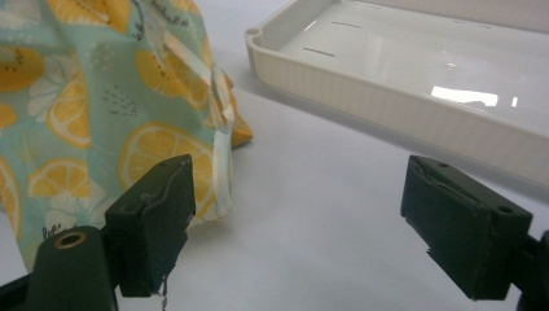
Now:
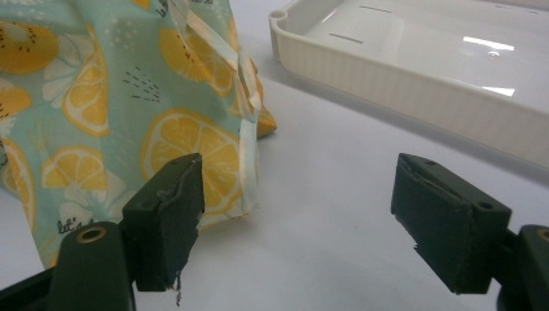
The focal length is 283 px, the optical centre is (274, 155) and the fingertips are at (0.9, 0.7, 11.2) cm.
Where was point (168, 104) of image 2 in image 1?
[145, 118]
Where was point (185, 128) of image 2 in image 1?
[162, 140]
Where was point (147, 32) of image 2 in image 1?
[124, 54]
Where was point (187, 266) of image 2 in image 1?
[174, 270]
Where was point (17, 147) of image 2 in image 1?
[3, 160]
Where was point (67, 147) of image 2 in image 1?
[56, 158]
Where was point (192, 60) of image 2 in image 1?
[167, 78]
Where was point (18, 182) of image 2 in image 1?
[4, 192]
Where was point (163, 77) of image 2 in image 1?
[140, 94]
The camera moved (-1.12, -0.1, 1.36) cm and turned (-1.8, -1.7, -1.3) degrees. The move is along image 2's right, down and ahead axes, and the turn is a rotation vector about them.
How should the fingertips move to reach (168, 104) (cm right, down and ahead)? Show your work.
In image 1: (145, 118)
Lens distortion: small
Without the rotation = (145, 118) rotated by (1.8, 1.7, 1.3) degrees = (155, 107)
Shift in x = 155 - 168 = -13 px
Pixels from centre = 155 - 274 = -119 px
Depth = (focal length · move right - pixels from centre · move ahead) / shift = (283 · (-1.12) - (-119) · 1.36) / (-13) = (-316.96 - (-161.84)) / (-13) = -155.12 / (-13) = 11.9 cm
Right of the camera = (x - centre x) · depth / focal length = (168 - 274) · 11.9 / 283 = -4.5 cm
Down from the camera = (y - centre y) · depth / focal length = (104 - 155) · 11.9 / 283 = -2.1 cm
From the fingertips = (right, down, depth) - fingertips = (-4.5, -2.1, 11.9) - (0.9, 0.7, 11.2) = (-5.4, -2.8, 0.7) cm
If I closed now, would that point be between the fingertips? no
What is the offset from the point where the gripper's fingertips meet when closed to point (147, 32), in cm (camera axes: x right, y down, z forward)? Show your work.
In image 1: (124, 54)
Lens distortion: small
Without the rotation = (124, 54) rotated by (1.8, 1.7, 1.3) degrees = (135, 42)
Shift in x = 135 - 147 = -12 px
Pixels from centre = 135 - 274 = -139 px
Depth = (focal length · move right - pixels from centre · move ahead) / shift = (283 · (-1.12) - (-139) · 1.36) / (-12) = (-316.96 - (-189.04)) / (-12) = -127.92 / (-12) = 10.7 cm
Right of the camera = (x - centre x) · depth / focal length = (147 - 274) · 10.7 / 283 = -4.8 cm
Down from the camera = (y - centre y) · depth / focal length = (32 - 155) · 10.7 / 283 = -4.7 cm
From the fingertips = (right, down, depth) - fingertips = (-4.8, -4.7, 10.7) - (0.9, 0.7, 11.2) = (-5.7, -5.4, -0.5) cm
If I closed now, would that point be between the fingertips? no
